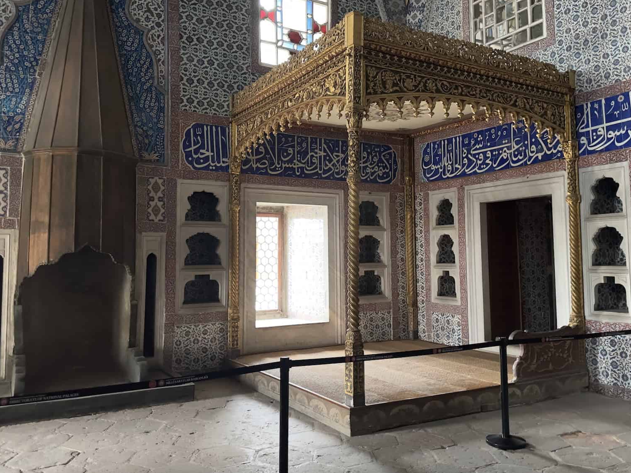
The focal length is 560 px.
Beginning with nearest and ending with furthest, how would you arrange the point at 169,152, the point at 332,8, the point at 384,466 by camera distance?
the point at 384,466, the point at 169,152, the point at 332,8

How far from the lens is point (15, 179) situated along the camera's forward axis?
4865mm

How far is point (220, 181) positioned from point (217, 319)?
142cm

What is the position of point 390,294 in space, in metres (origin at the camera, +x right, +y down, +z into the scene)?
(0.92, 0.69, 6.82)

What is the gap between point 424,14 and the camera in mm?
6788

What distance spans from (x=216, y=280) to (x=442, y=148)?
304cm

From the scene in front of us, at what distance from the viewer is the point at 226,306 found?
229 inches

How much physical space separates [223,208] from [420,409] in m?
2.84

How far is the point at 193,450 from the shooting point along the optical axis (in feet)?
11.9

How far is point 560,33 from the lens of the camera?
17.2ft

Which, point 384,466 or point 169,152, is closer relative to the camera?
point 384,466

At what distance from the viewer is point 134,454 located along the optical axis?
3558mm

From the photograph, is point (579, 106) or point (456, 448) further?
point (579, 106)

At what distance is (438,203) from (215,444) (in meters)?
4.01

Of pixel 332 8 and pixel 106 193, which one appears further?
pixel 332 8

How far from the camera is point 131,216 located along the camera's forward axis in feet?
16.1

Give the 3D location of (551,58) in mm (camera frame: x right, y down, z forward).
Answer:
(2294, -1732, 5341)

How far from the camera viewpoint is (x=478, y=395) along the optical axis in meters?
4.45

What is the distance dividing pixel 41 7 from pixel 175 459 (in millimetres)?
4145

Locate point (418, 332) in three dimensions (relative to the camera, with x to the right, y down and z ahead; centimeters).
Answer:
(127, 117, 690)

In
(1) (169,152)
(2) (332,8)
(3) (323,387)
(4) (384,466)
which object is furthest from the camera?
(2) (332,8)

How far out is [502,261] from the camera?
21.1 ft

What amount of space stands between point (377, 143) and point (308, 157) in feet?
3.19
